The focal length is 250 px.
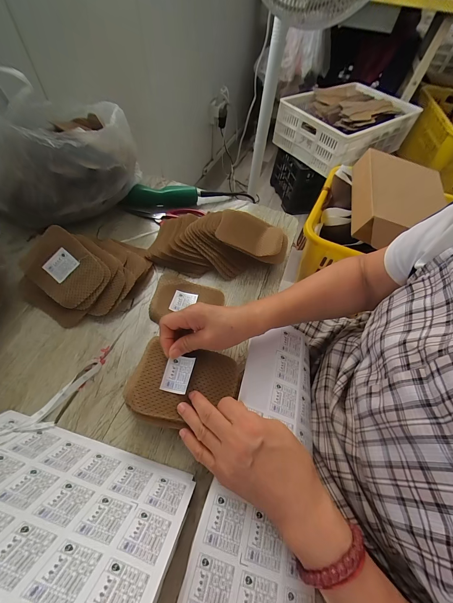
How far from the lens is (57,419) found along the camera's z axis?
0.325m

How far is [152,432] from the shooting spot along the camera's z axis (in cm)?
32.5

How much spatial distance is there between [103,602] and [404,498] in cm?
22.6

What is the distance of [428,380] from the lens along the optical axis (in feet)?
0.609

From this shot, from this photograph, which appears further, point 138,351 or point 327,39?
point 327,39

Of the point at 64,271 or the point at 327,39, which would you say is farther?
the point at 327,39

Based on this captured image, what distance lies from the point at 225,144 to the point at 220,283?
1.622m

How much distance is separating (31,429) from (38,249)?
0.897 ft

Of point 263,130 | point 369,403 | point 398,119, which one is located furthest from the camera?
point 398,119

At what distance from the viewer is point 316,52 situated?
1622 millimetres

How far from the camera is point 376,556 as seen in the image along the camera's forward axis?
268 mm

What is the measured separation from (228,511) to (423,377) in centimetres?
21.5

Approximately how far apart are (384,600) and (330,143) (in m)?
1.397

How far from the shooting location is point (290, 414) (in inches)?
12.43

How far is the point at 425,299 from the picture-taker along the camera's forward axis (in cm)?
24.1

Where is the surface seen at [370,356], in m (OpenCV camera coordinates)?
(0.158, 0.060, 0.275)

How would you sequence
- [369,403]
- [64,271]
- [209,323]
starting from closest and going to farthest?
[369,403] < [209,323] < [64,271]

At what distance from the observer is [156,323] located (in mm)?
414

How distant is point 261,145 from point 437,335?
1.086 metres

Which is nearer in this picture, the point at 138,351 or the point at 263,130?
the point at 138,351

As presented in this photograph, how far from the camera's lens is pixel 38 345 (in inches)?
15.06

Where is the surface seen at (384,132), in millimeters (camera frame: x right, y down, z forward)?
(791, -845, 1257)

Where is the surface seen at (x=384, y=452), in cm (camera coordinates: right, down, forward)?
(13.6, 13.0, 21.6)
